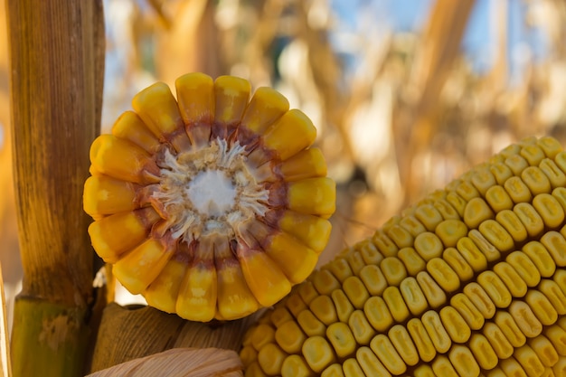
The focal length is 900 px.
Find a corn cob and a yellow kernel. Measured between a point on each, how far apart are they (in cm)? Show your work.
Corn cob: pixel (209, 198), depth ≈ 18.0 cm
Yellow kernel: pixel (142, 265), depth ≈ 17.7 cm
Gap across the image ≈ 1.8 cm
Depth gap = 18.0 - 17.7 = 0.3 cm
Distance = √(gap across the image² + depth gap²) = √(1.8² + 0.3²) = 1.8 cm
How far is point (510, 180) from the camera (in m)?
0.193
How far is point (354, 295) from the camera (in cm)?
19.1
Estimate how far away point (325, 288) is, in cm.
19.5
